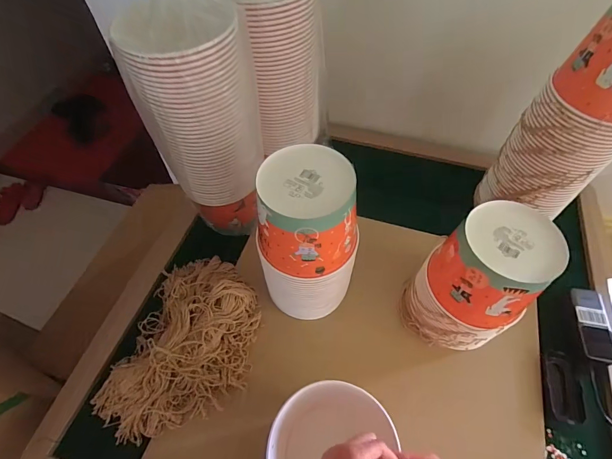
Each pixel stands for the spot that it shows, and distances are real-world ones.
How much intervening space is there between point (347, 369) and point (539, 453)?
16.02 inches

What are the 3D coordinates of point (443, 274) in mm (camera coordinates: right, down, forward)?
(209, 69, 520)

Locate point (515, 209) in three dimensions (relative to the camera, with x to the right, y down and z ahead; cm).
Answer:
(30.1, -2.9, 49.0)

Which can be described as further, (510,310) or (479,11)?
(479,11)

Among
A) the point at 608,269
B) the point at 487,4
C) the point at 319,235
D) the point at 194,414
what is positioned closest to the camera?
the point at 319,235

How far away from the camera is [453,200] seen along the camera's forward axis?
0.874 meters

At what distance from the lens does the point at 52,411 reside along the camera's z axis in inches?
21.75

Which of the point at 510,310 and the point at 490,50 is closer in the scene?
the point at 510,310

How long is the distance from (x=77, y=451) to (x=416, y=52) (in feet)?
3.491

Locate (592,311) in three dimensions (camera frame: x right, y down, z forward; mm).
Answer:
(516, 148, 614)

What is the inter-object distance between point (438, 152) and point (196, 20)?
668 millimetres

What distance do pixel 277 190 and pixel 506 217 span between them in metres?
0.325

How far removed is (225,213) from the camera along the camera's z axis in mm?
686

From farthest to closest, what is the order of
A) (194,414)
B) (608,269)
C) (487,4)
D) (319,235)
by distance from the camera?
(487,4)
(608,269)
(194,414)
(319,235)

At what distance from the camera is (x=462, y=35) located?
80.9cm

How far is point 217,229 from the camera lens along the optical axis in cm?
73.4

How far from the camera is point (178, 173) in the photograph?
592 mm

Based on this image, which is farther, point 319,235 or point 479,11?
point 479,11

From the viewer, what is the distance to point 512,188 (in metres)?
0.689

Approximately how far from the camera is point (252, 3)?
470 millimetres

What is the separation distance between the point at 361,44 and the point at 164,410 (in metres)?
0.891

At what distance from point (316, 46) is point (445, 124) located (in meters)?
0.433

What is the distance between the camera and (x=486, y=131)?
0.842 metres
